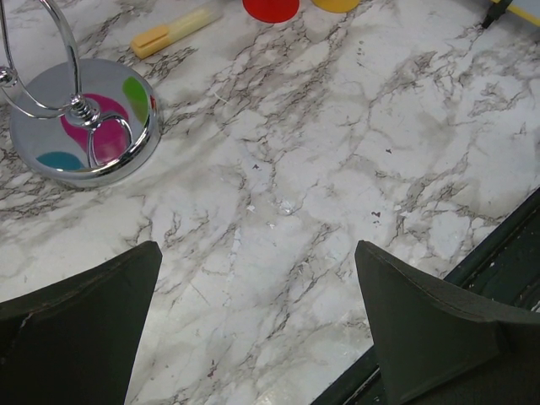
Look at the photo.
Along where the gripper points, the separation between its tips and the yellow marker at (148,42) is 30.4 cm.
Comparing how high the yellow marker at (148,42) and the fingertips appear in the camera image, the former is higher.
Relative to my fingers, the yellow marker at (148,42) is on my left.
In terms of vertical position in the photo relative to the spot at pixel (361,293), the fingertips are further up.
